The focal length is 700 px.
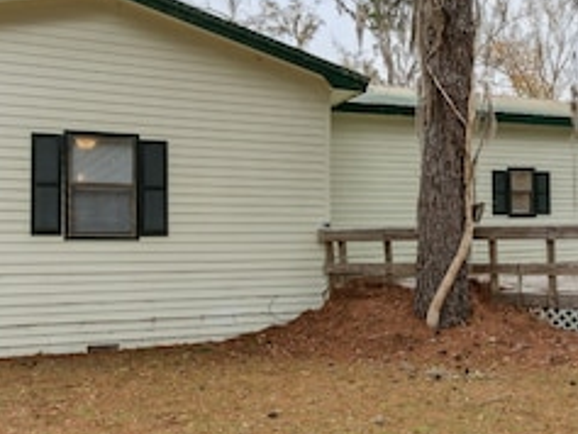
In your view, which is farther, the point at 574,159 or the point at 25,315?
the point at 574,159

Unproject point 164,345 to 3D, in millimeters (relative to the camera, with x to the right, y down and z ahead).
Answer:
(-1346, 1495, 8692)

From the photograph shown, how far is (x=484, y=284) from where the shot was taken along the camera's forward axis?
8.69 m

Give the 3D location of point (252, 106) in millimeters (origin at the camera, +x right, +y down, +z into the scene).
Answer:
(-373, -1392, 9023)

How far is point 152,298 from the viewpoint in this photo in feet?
28.5

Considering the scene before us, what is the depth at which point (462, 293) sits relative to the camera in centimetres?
754

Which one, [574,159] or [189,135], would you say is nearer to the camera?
[189,135]

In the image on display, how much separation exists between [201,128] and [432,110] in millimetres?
2890

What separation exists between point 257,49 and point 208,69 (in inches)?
24.8

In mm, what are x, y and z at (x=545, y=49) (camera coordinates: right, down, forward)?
(8342, -5461, 21361)

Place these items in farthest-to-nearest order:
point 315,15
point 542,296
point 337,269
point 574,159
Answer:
point 315,15, point 574,159, point 337,269, point 542,296

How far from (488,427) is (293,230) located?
494 centimetres

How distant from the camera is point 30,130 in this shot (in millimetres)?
8345

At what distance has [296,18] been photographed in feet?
69.1

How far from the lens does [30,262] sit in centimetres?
838

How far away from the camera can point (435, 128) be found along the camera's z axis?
7.57 meters

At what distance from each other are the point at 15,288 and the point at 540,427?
236 inches

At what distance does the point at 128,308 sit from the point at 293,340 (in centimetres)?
192

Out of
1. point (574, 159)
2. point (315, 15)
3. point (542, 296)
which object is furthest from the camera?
point (315, 15)

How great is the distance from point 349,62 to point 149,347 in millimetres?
15085

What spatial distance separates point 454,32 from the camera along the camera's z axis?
7.37 m

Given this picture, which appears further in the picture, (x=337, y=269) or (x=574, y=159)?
(x=574, y=159)

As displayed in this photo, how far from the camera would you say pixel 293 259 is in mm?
9178
